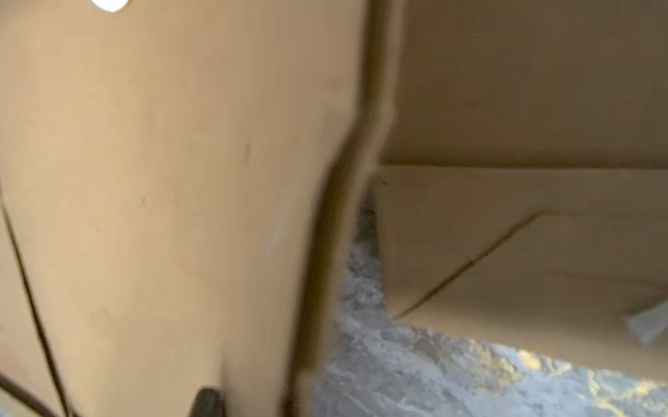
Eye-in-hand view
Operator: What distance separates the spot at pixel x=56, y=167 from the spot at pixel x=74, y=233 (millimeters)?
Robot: Around 26 millimeters.
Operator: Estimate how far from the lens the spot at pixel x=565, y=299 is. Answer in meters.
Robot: 0.111 meters.
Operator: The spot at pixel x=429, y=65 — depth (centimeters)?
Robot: Around 10.2 centimeters.
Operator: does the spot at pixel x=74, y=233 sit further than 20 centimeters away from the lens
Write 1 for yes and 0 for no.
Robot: 0
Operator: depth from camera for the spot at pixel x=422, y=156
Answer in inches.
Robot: Depth: 4.3 inches.
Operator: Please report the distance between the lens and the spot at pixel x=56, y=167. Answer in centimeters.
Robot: It's about 16.0 centimeters away.
